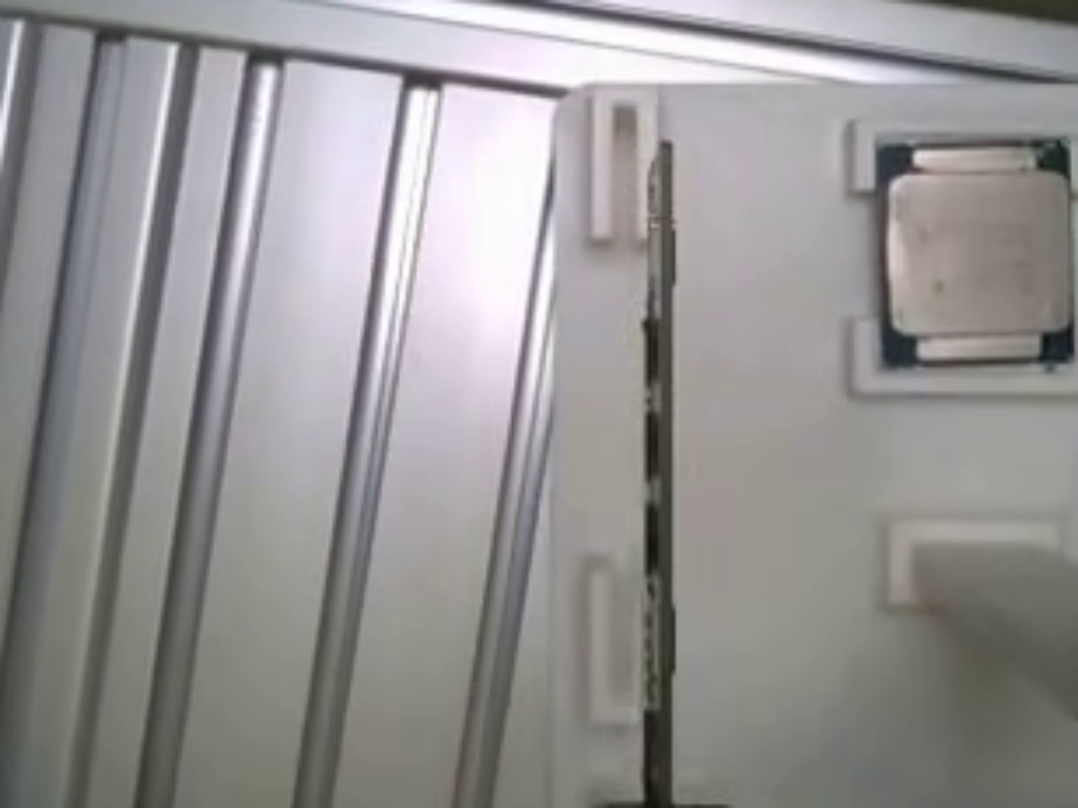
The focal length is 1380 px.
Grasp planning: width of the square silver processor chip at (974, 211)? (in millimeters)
Somewhere near 43 millimeters.
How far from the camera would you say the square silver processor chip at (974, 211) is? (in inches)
The square silver processor chip at (974, 211) sits about 12.6 inches away.
